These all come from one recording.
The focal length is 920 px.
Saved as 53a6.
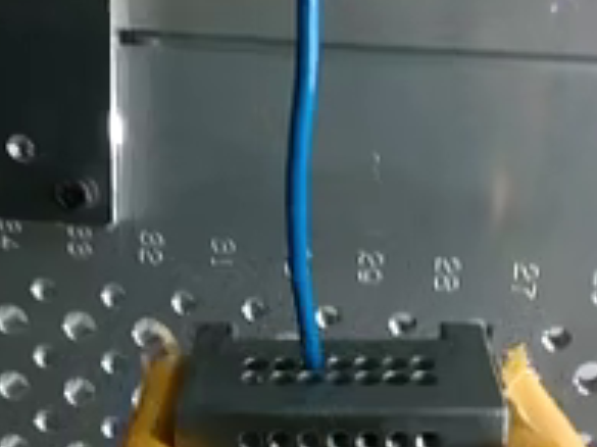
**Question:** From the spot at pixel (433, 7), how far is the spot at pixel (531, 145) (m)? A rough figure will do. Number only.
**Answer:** 0.04

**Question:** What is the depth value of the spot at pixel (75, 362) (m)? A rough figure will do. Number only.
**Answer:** 0.26

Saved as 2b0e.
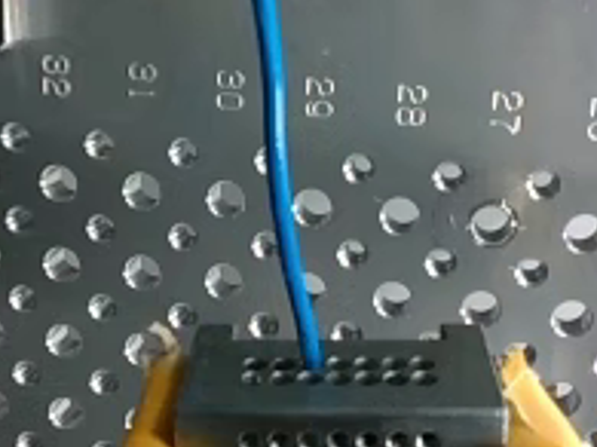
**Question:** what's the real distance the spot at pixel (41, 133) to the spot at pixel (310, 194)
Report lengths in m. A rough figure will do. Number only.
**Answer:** 0.06

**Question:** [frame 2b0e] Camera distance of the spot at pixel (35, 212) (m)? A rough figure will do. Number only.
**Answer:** 0.22

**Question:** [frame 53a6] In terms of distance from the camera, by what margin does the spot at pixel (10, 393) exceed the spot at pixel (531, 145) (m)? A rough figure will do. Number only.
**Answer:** 0.04

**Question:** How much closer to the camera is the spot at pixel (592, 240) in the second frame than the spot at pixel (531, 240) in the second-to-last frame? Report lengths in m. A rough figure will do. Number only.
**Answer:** 0.03

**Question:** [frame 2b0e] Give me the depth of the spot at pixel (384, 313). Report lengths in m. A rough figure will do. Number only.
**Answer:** 0.21

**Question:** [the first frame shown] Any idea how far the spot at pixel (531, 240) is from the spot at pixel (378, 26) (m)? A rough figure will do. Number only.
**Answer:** 0.07

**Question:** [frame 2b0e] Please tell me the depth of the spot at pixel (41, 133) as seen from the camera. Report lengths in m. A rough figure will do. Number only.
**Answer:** 0.21

